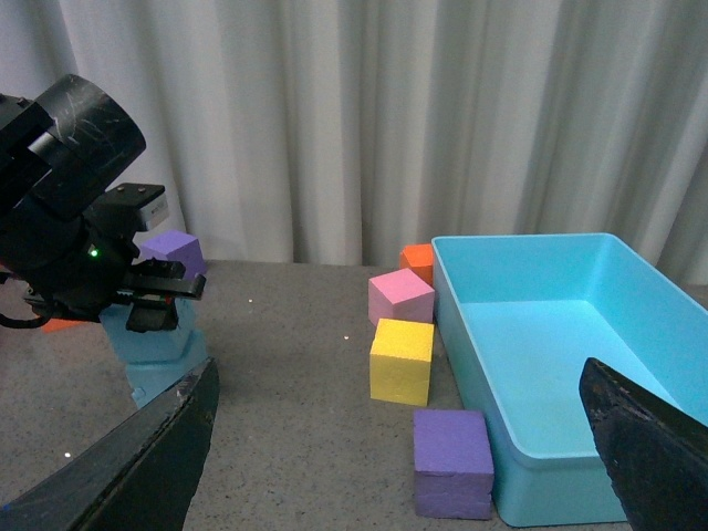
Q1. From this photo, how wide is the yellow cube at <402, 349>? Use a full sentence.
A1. The yellow cube at <402, 349> is approximately 5.9 centimetres in width.

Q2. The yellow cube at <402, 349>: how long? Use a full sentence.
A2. Judging from the image, the yellow cube at <402, 349> is about 8.4 centimetres long.

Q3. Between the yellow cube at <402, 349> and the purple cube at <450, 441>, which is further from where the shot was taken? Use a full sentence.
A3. Between the purple cube at <450, 441> and the yellow cube at <402, 349>, the more distant from the lens is the yellow cube.

